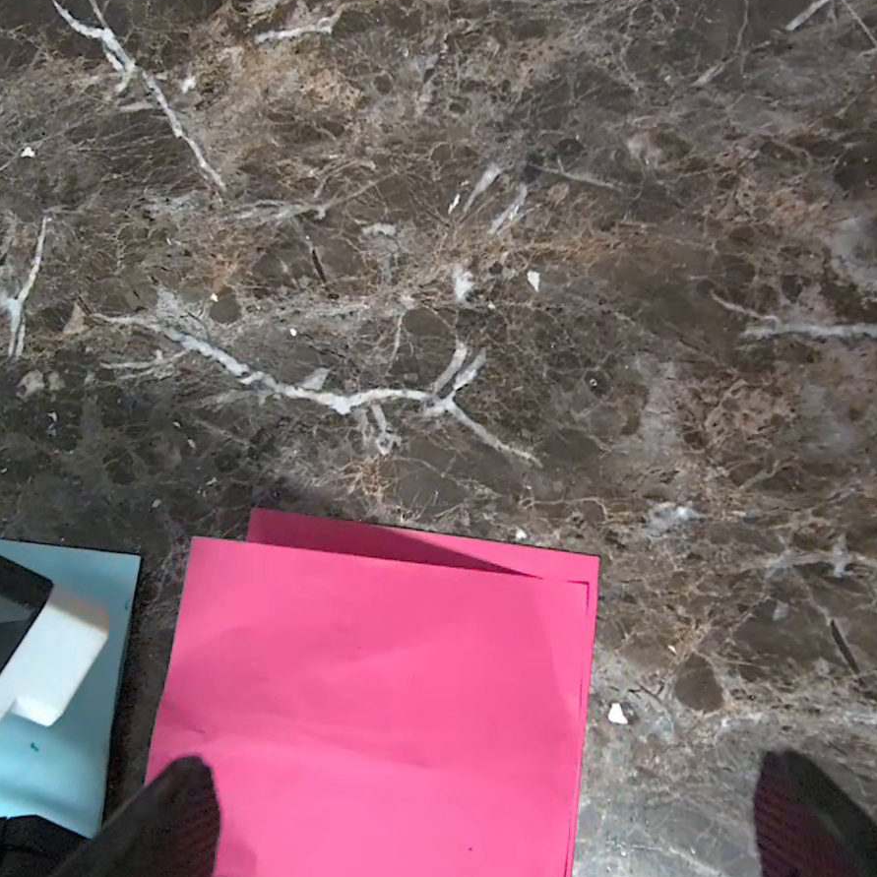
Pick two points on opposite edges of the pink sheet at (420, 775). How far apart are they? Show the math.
Real size ≈ 14.9 cm
Edge pixels: (152, 752), (576, 789)
Apparent size = √((576 − 152)² + (789 − 752)²) = 426 px
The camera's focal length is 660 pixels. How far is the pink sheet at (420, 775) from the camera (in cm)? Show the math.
Depth = focal length × real size / apparent size = 660 × 14.9 / 426 = 23.1 cm
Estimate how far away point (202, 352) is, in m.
0.307
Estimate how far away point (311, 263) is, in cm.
30.1
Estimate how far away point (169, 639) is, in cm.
28.5
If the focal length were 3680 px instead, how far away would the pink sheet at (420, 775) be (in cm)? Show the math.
Depth = focal length × real size / apparent size = 3680 × 14.9 / 426 = 128.7 cm
